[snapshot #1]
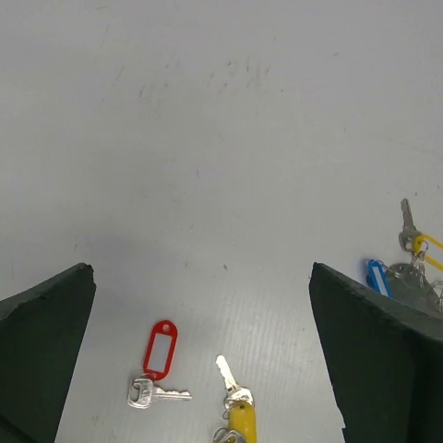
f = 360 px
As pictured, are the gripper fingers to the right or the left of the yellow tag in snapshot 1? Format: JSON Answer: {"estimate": "left"}
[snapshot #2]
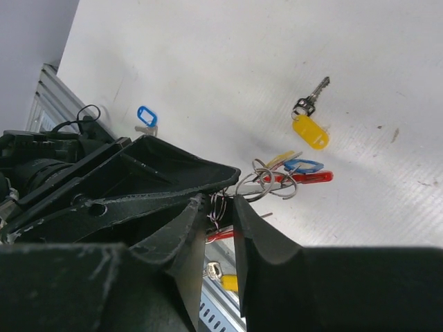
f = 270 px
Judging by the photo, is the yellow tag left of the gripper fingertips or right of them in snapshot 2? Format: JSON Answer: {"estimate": "right"}
